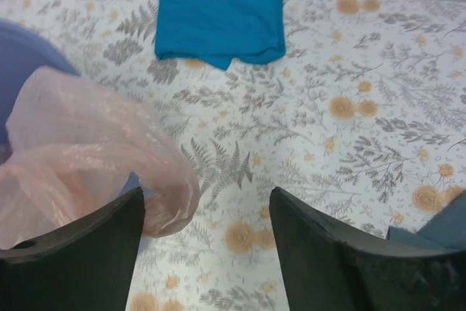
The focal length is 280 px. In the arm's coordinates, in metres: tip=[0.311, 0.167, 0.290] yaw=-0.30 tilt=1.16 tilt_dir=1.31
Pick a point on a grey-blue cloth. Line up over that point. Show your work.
Grey-blue cloth: at (450, 233)
Going straight down, the gripper lands at: (227, 222)
Gap right in the image ≈ 0.307 m
Gap up in the image ≈ -0.019 m
Image right, in the arm's axes = (cos(yaw), sin(yaw)) = (cos(-0.30), sin(-0.30)) = (0.955, -0.296)
Image up, in the arm's axes = (-sin(yaw), cos(yaw)) = (0.296, 0.955)
Move = gap right * image right + gap up * image up = 0.307 * (0.955, -0.296) + (-0.019) * (0.296, 0.955) = (0.288, -0.109) m
Goal = tip + move = (0.311, 0.167) + (0.288, -0.109) = (0.599, 0.058) m
Length of the move = sqrt(0.288^2 + (-0.109)^2) = 0.308 m
Lined up before the move (within 0.02 m)? 0.308 >= 0.02, so no
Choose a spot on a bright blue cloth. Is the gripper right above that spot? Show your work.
Bright blue cloth: at (211, 30)
Going straight down, the gripper lands at: (227, 222)
Gap right in the image ≈ -0.019 m
Gap up in the image ≈ 0.330 m
Image right, in the arm's axes = (cos(yaw), sin(yaw)) = (cos(-0.30), sin(-0.30)) = (0.955, -0.296)
Image up, in the arm's axes = (-sin(yaw), cos(yaw)) = (0.296, 0.955)
Move = gap right * image right + gap up * image up = -0.019 * (0.955, -0.296) + 0.330 * (0.296, 0.955) = (0.080, 0.321) m
Goal = tip + move = (0.311, 0.167) + (0.080, 0.321) = (0.391, 0.488) m
Length of the move = sqrt(0.080^2 + 0.321^2) = 0.331 m
Lined up (within 0.02 m)? 0.331 >= 0.02, so no
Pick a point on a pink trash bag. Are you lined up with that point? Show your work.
Pink trash bag: at (87, 136)
Going straight down, the gripper lands at: (227, 222)
Gap right in the image ≈ -0.063 m
Gap up in the image ≈ 0.030 m
Image right, in the arm's axes = (cos(yaw), sin(yaw)) = (cos(-0.30), sin(-0.30)) = (0.955, -0.296)
Image up, in the arm's axes = (-sin(yaw), cos(yaw)) = (0.296, 0.955)
Move = gap right * image right + gap up * image up = -0.063 * (0.955, -0.296) + 0.030 * (0.296, 0.955) = (-0.051, 0.047) m
Goal = tip + move = (0.311, 0.167) + (-0.051, 0.047) = (0.260, 0.214) m
Length of the move = sqrt((-0.051)^2 + 0.047^2) = 0.069 m
Lined up (within 0.02 m)? 0.069 >= 0.02, so no
